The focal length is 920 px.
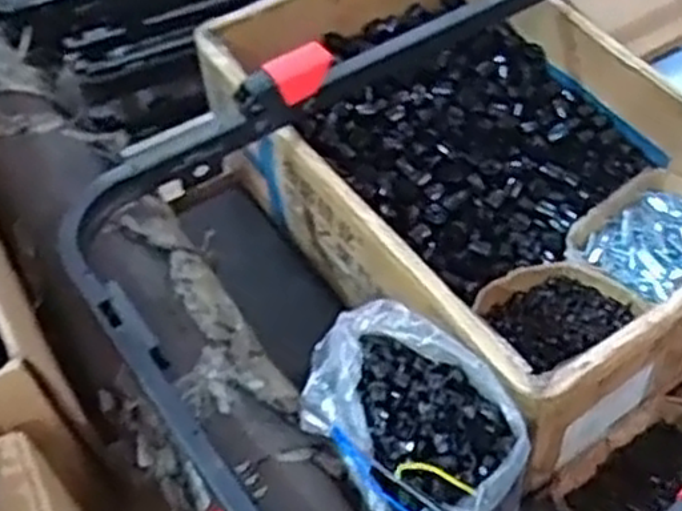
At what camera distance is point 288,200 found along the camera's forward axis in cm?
88.9

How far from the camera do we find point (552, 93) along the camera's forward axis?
99.2 centimetres

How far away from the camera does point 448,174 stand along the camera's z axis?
0.97 meters

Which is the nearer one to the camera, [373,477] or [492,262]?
[373,477]

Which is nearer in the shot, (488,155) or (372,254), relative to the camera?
(372,254)

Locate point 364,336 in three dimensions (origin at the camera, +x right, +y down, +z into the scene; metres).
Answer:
(0.019, 0.062, 0.715)

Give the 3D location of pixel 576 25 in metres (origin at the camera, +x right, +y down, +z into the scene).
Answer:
(0.249, -0.245, 0.947)

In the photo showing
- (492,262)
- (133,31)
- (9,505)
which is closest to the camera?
(9,505)

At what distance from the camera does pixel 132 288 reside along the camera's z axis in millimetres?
732

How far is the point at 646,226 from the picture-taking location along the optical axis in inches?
35.61

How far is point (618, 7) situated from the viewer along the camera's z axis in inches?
44.25

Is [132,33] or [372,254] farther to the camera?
[132,33]

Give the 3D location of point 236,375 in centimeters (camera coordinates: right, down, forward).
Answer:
(-7.4, 8.7, 68.2)

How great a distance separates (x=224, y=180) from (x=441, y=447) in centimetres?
49.5

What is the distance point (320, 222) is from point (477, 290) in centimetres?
15.8

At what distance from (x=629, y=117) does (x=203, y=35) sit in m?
0.45

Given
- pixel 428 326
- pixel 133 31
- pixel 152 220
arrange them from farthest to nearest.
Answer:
pixel 133 31 → pixel 152 220 → pixel 428 326

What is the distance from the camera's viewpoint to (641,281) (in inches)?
34.30

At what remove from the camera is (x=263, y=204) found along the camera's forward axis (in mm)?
1020

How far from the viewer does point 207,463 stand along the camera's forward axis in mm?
597

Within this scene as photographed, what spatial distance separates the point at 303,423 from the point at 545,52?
1.816 ft

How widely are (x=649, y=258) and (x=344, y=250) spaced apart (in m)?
0.31

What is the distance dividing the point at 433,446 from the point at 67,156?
41.9 cm
